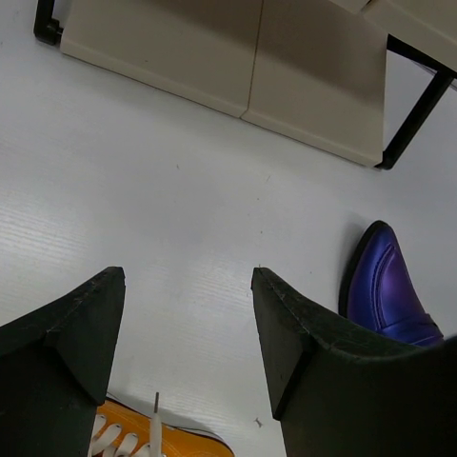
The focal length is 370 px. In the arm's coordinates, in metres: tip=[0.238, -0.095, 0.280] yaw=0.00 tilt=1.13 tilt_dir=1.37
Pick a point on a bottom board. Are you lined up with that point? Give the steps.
Bottom board: pixel (228, 57)
Spot straight below the gripper: (98, 295)
Gap right in the picture ≈ 0.141 m
Gap up in the picture ≈ 0.296 m
Picture right, in the arm's axes = (cos(yaw), sin(yaw)) = (cos(0.00), sin(0.00)) = (1.000, 0.000)
Picture up, in the arm's axes = (-sin(yaw), cos(yaw)) = (0.000, 1.000)
Move = gap right × picture right + gap up × picture up = 0.141 × (1.000, 0.000) + 0.296 × (0.000, 1.000) = (0.141, 0.296) m
Target = tip + move = (0.238, -0.095) + (0.141, 0.296) = (0.379, 0.201) m
Distance to move = √(0.141² + 0.296²) = 0.328 m
Lined up (within 0.02 m)? 0.328 ≥ 0.02, so no
